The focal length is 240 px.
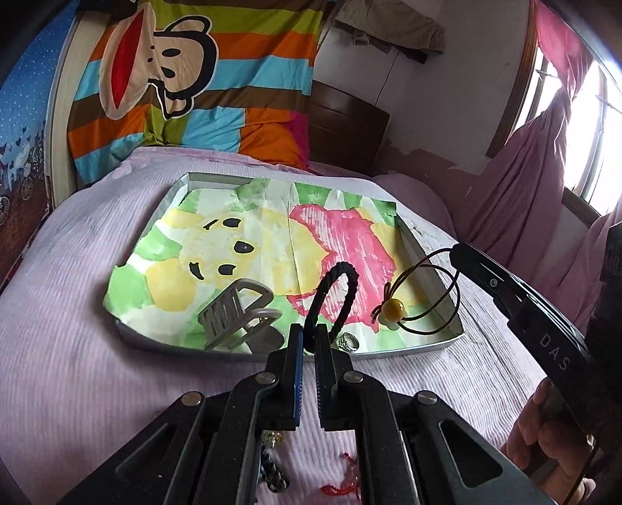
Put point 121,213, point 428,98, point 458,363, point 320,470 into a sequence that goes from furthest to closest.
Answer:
point 428,98
point 458,363
point 121,213
point 320,470

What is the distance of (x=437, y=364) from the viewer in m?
0.22

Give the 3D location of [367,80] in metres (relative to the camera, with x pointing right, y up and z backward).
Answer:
(0.405, 1.295, -1.207)

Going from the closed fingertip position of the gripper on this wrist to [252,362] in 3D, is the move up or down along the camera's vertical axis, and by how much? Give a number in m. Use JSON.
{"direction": "down", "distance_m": 0.034}

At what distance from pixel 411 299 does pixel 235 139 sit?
3.350 ft

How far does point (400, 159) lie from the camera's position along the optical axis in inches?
54.99

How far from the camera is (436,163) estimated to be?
1115 mm

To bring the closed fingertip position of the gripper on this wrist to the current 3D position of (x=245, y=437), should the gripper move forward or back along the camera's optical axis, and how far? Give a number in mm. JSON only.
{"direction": "back", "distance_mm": 82}

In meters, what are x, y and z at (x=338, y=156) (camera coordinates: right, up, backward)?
(0.215, 0.784, -1.503)

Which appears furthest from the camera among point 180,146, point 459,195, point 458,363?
point 459,195

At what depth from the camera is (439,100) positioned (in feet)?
3.43

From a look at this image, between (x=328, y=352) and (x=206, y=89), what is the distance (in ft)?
4.39

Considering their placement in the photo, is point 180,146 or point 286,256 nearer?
point 286,256

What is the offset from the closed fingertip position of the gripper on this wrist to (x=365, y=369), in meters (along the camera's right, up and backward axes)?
(0.052, -0.054, -0.069)

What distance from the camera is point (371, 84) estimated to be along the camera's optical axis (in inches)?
48.41

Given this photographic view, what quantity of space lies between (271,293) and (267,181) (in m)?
0.21

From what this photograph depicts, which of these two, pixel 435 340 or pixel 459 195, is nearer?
pixel 435 340

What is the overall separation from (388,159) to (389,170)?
0.10m

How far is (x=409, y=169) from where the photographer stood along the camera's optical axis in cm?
132.1

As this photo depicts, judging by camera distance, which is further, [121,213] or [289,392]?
[121,213]

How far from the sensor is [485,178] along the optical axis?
31.54 inches

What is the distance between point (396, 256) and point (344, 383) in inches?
11.92

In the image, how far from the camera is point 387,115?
1387mm

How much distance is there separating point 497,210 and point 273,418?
111.1 cm

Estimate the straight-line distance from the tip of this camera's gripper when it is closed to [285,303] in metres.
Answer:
0.10

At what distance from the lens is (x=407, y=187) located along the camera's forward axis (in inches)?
41.10

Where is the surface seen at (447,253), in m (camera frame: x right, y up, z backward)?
(0.270, 0.034, -0.406)
